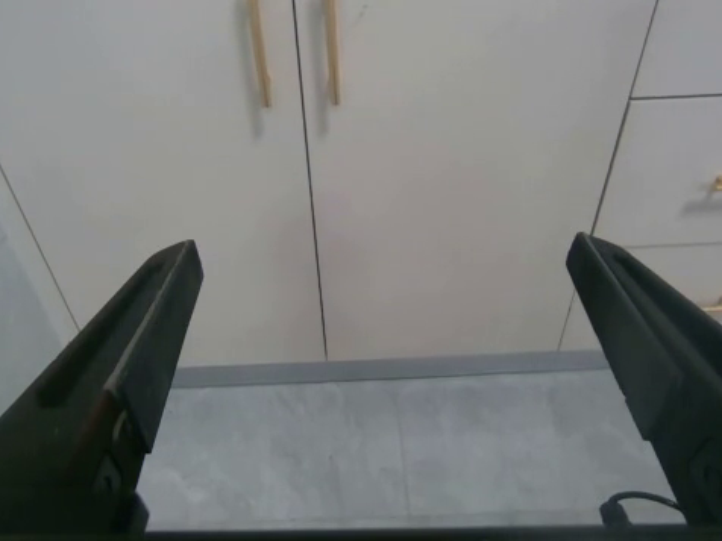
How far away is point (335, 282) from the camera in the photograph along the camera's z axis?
0.776 metres

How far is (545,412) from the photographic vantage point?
920 mm

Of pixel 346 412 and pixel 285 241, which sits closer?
pixel 285 241

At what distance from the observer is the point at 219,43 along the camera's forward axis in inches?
21.66

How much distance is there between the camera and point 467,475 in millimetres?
837

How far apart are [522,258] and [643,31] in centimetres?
33.1

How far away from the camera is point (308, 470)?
2.784 ft

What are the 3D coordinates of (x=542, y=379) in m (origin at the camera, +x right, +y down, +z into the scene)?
(0.354, 0.214, 0.977)

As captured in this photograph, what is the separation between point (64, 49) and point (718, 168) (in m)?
0.853

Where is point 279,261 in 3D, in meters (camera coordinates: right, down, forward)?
(-0.123, -0.014, 0.742)

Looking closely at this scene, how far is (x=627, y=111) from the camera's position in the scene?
63.5 cm

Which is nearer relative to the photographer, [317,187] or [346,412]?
[317,187]

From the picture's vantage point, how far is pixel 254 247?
72.4 cm

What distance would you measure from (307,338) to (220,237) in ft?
0.795

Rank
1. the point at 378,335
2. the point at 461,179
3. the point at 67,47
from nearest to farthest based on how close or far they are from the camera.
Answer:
the point at 67,47, the point at 461,179, the point at 378,335

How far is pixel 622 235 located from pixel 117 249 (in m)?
0.751

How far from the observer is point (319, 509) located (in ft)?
2.612

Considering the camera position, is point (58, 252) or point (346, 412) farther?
point (346, 412)

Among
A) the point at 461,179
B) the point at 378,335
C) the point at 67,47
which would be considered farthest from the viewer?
the point at 378,335

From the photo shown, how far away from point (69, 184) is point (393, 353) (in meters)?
0.568

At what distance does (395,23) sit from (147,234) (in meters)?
0.432

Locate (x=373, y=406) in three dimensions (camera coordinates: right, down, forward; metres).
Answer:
(0.023, 0.261, 0.946)

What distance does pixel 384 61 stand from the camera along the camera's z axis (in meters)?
0.575
